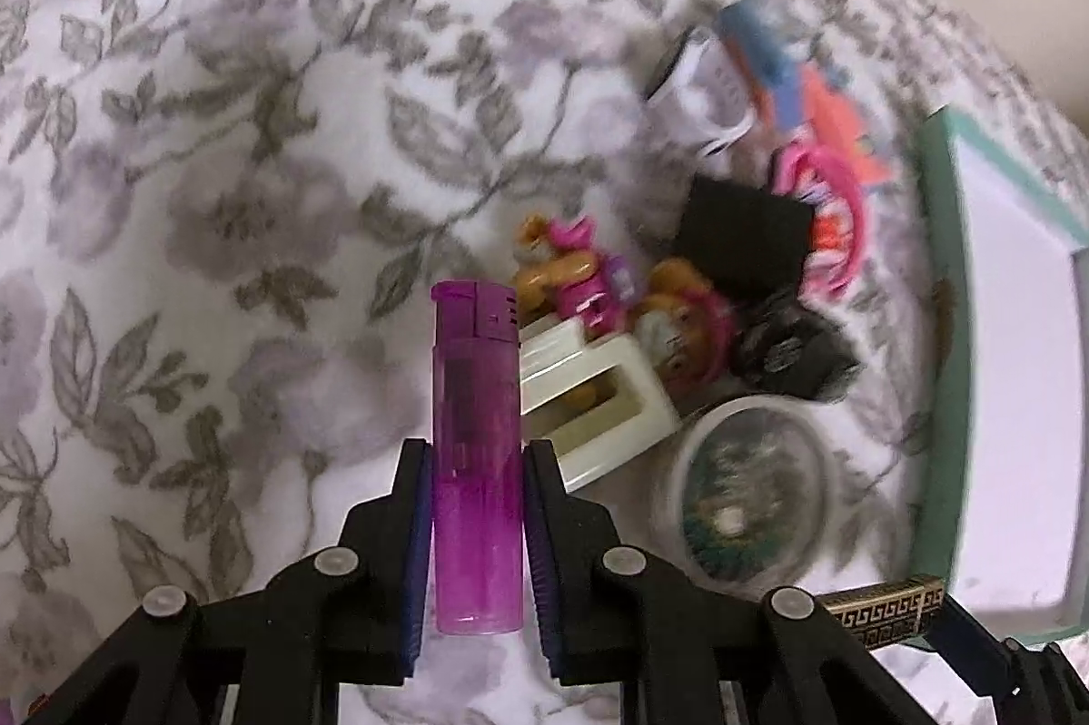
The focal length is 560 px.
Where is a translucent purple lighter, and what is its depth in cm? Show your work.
Location: (476, 445)
Edge pixels: (433, 457), (522, 457)
Size in pixels = 522 - 433 = 89 px
Physical size ~ 1.9 cm
Distance from the camera = focal length * physical size / size in pixels = 560 * 1.9 / 89 = 12.0 cm
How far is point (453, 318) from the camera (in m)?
0.13
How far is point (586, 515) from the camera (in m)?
0.09
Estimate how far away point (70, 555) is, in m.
0.17
